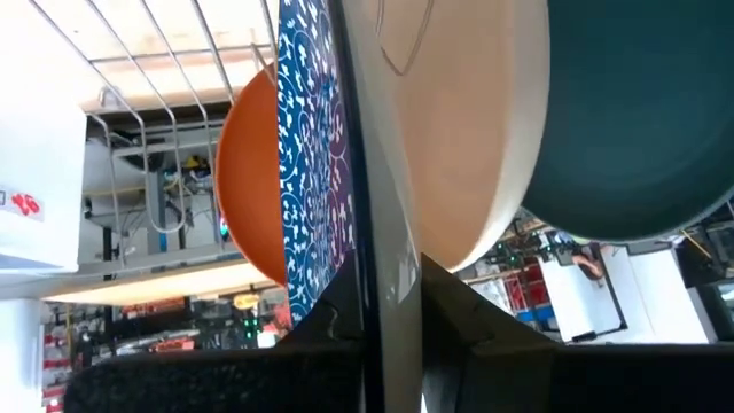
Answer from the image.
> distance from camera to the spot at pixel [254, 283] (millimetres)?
The camera sees the spot at pixel [254, 283] at a depth of 2197 mm.
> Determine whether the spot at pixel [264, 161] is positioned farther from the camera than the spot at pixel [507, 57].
Yes
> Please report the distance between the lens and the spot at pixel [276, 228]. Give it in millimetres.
From the look of it, the spot at pixel [276, 228] is 275 mm from the camera.
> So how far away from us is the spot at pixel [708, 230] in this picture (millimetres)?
From the viewpoint of this photo, the spot at pixel [708, 230] is 3212 mm away.
